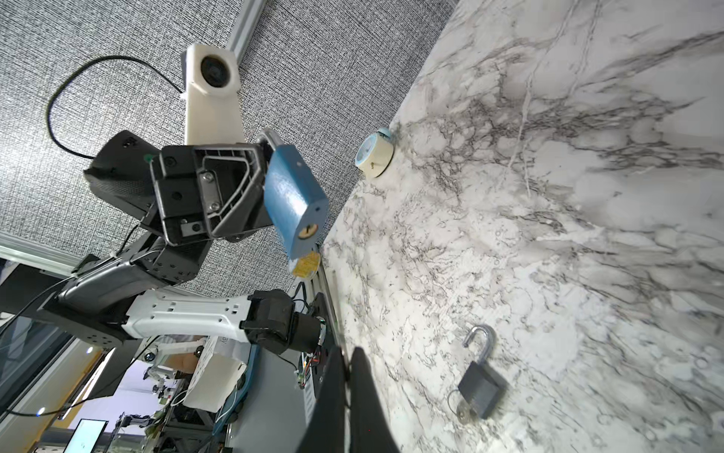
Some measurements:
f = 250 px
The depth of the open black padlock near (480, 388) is 21.8 centimetres.
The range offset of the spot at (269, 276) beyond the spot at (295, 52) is 17.3 centimetres.
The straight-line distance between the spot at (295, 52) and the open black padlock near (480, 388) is 69.2 centimetres.
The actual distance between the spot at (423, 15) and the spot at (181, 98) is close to 63.0 centimetres.
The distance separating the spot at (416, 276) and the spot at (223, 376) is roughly 77.6 centimetres.
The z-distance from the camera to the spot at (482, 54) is 43.2 centimetres.
